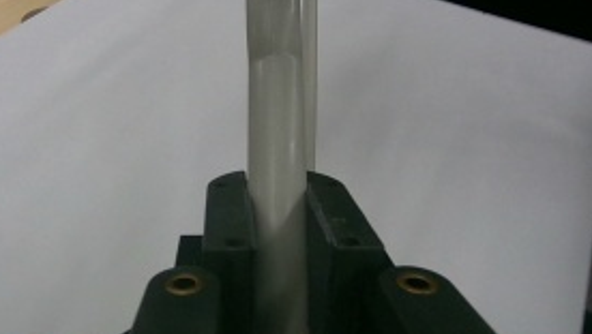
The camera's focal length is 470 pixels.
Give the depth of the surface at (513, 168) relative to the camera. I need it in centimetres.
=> 37.4 centimetres
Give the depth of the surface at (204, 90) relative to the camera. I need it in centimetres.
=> 38.3 centimetres
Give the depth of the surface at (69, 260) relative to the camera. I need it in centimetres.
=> 26.7 centimetres
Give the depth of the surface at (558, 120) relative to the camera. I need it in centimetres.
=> 41.5 centimetres
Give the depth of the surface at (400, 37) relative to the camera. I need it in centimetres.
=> 46.5 centimetres
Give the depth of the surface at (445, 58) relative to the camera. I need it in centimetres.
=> 45.1 centimetres
